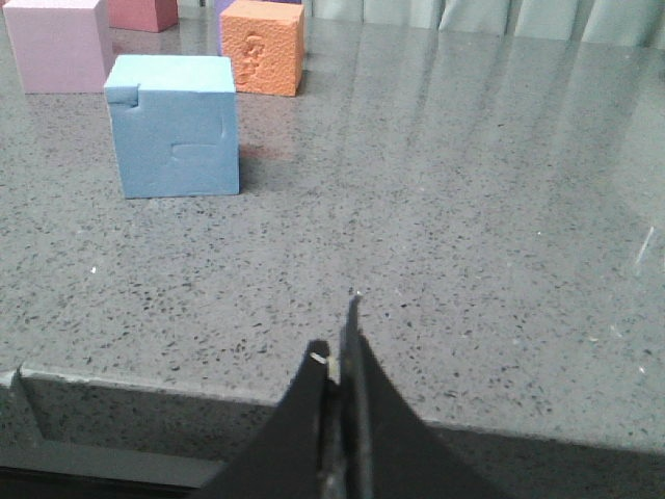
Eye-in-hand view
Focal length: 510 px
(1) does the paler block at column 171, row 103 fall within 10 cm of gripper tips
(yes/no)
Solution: No.
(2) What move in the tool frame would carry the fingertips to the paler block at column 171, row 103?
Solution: Left 8.1 cm, up 4.4 cm and forward 16.1 cm.
